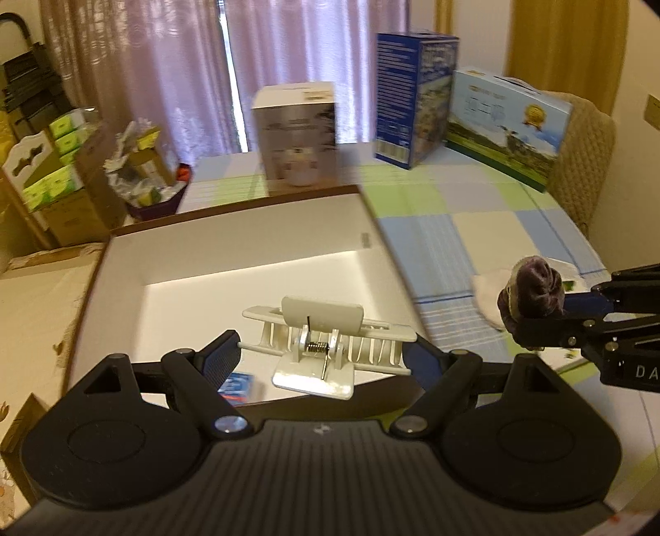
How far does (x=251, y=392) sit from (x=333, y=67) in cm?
138.5

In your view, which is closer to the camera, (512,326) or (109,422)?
(109,422)

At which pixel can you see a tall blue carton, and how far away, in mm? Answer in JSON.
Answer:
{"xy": [413, 98], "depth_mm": 478}

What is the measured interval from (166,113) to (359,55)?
38.22 inches

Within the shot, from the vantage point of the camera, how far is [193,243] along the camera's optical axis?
37.1 centimetres

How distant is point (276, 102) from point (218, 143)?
1.187m

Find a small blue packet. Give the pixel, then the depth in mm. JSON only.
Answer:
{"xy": [237, 386], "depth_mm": 278}

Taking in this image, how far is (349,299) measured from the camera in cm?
38.4

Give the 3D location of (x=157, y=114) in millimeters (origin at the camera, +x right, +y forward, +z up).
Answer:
(-837, 1271, 738)

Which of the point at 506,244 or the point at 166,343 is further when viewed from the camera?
the point at 506,244

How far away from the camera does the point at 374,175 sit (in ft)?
1.892

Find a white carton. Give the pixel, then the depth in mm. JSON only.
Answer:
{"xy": [295, 131], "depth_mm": 442}

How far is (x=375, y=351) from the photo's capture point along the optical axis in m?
0.130

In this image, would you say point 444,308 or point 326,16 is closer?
point 444,308

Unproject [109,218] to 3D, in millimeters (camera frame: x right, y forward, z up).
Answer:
(-776, 920, 154)

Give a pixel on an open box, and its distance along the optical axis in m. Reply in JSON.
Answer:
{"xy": [231, 251], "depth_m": 0.393}

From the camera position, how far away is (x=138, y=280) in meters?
0.387

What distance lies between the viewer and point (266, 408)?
19.6cm

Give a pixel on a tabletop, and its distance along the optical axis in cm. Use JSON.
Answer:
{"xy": [474, 222], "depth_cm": 47.4}

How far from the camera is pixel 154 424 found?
53mm

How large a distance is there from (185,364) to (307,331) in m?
0.055

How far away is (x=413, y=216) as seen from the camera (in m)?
0.489
